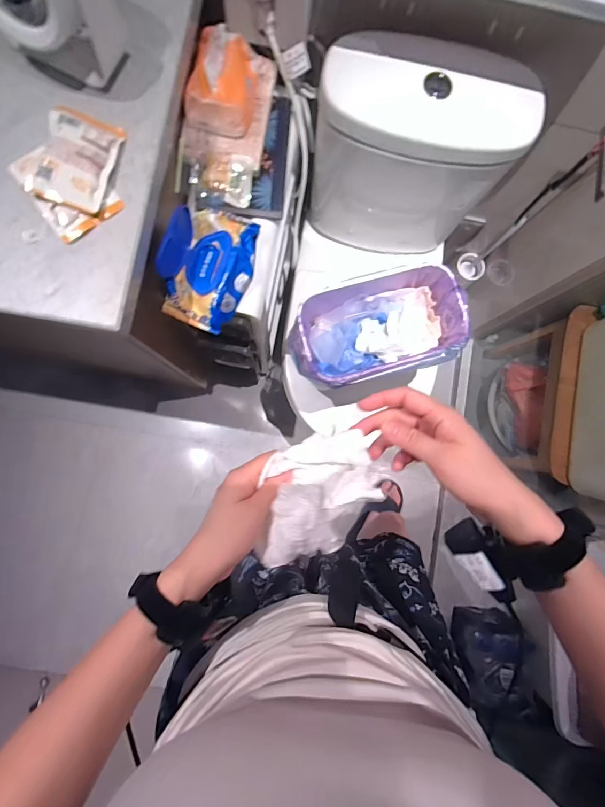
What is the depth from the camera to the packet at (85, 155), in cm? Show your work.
Edges: (88, 115), (59, 204)
Physical size parallel to the image plane ≈ 11.5 cm
Size in the image = √((88 − 59)² + (204 − 115)²) = 94 px
Focal length ≈ 390 px
Depth = focal length × physical size / size in the image = 390 × 11.5 / 94 = 47.7 cm
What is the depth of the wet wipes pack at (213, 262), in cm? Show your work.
Edges: (222, 212), (185, 323)
Physical size parallel to the image plane ≈ 18.6 cm
Size in the image = √((222 − 185)² + (323 − 212)²) = 117 px
Depth = focal length × physical size / size in the image = 390 × 18.6 / 117 = 62.0 cm
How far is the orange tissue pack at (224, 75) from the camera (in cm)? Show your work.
Edges: (220, 24), (220, 136)
Physical size parallel to the image plane ≈ 17.3 cm
Size in the image = 136 − 24 = 112 px
Depth = focal length × physical size / size in the image = 390 × 17.3 / 112 = 60.2 cm
